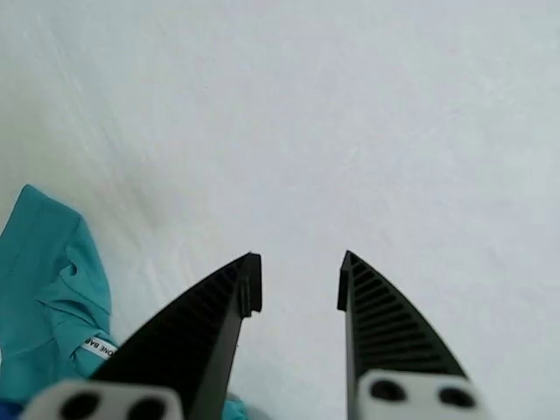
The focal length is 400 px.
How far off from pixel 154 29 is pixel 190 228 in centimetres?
12.3

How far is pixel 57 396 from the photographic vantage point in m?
0.072

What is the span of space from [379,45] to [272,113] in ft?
0.232

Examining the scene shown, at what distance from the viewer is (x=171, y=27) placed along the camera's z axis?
0.768 ft

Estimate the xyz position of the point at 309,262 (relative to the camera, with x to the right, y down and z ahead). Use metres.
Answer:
(0.025, 0.038, 0.258)

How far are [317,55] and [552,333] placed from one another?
0.737ft

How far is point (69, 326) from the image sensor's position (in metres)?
0.282

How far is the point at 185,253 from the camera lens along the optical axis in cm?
26.4

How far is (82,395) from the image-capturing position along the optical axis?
0.074 metres

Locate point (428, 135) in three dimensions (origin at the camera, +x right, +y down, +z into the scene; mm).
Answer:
(92, -41, 233)

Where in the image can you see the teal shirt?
[44, 290]

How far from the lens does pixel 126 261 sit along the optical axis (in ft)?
0.882

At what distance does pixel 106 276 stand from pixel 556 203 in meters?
0.284

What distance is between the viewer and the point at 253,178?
25.0 centimetres

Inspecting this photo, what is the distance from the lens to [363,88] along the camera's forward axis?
0.231 m
